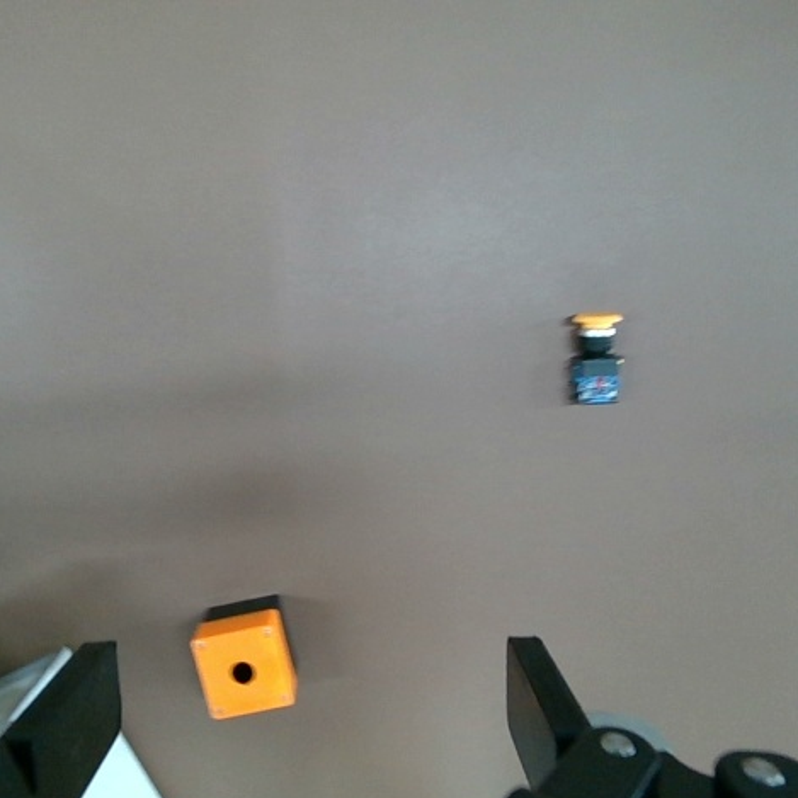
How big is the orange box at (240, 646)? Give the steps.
True size ≈ 9.7 cm
Edges: (231, 604), (255, 712)
Apparent size = √((255 - 231)² + (712 - 604)²) = 111 px
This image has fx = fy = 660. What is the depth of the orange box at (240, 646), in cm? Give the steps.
Depth = focal length × true size / apparent size = 660 × 9.7 / 111 = 57.7 cm
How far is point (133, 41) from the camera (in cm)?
53.9
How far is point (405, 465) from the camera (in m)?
0.60
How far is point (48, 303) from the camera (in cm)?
57.6
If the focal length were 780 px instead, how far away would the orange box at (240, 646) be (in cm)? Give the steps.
Depth = focal length × true size / apparent size = 780 × 9.7 / 111 = 68.2 cm
